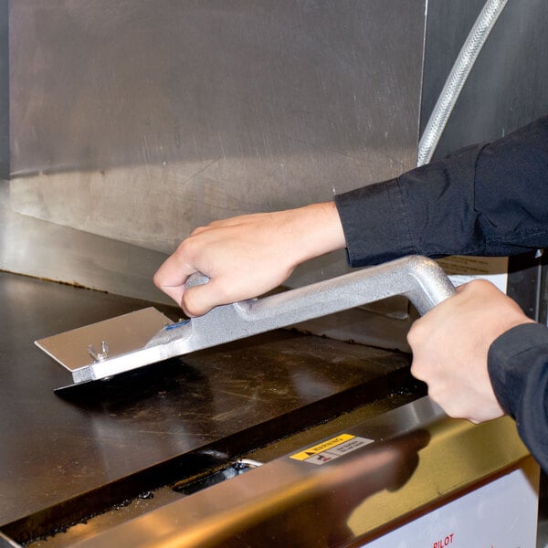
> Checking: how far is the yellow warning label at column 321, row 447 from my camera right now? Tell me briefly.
Somewhere near 1060 mm.
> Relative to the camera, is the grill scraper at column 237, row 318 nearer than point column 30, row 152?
Yes
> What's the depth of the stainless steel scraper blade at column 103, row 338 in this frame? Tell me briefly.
Around 1224 mm.
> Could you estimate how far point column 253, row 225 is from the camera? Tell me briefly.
Looks like 1055 mm.
